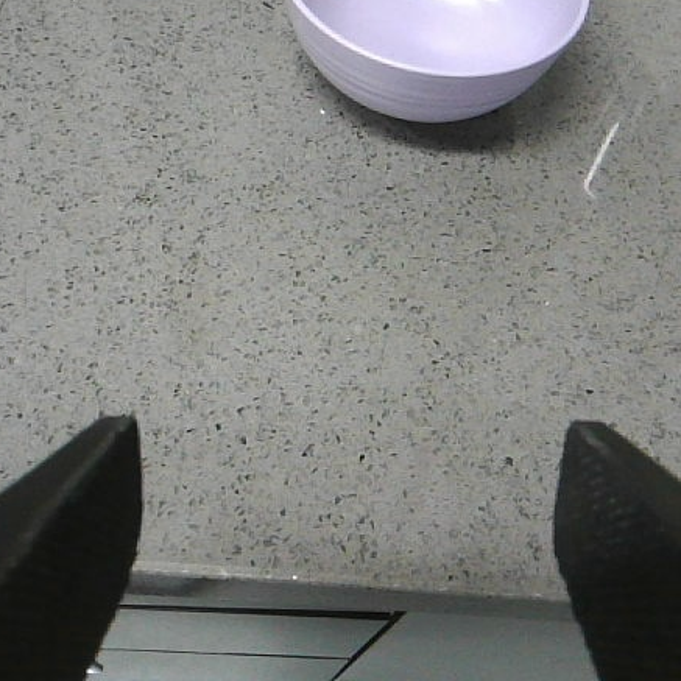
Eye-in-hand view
| Vertical gripper aim correction toward the bowl (wrist cam) | up |
| the bowl forward separation from the fingertips along the tool axis (inches) | 12 |
| the bowl L/R of the gripper | right |
